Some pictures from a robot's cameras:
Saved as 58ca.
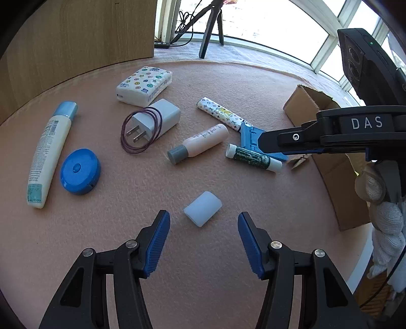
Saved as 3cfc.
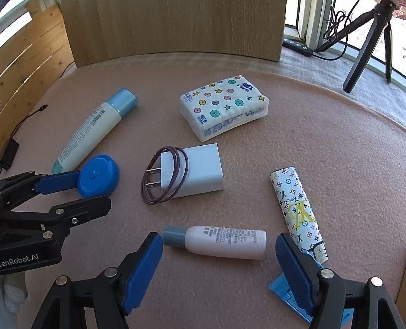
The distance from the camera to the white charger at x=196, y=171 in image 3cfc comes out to 13.5 cm.
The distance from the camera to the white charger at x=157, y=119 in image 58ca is 14.9 cm.
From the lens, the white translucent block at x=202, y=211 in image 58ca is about 13.2 cm away.
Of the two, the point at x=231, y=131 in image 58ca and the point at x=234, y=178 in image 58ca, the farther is the point at x=231, y=131 in image 58ca.
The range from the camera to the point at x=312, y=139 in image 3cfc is 16.1 cm.
